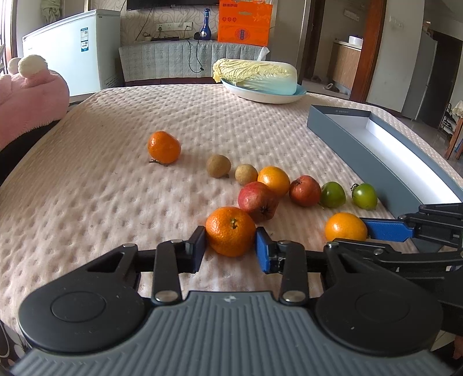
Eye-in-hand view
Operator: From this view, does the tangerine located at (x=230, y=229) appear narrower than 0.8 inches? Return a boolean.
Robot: false
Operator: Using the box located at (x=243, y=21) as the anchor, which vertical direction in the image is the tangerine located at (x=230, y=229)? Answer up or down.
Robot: down
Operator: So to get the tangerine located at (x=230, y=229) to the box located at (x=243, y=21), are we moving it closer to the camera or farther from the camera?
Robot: farther
